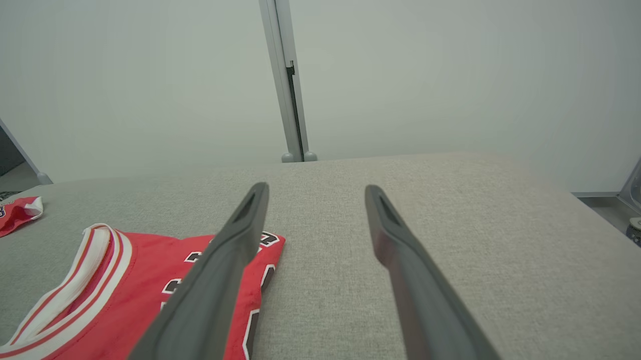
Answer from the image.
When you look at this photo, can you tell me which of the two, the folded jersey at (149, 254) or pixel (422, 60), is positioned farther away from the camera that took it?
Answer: Pixel (422, 60).
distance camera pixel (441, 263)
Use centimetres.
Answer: 23.5 cm.
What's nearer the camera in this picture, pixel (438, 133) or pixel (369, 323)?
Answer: Pixel (369, 323).
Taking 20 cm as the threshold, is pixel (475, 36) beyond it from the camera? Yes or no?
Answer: Yes.
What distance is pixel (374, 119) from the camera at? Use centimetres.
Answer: 67.1 cm.
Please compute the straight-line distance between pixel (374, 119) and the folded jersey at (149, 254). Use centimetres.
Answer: 58.5 cm.
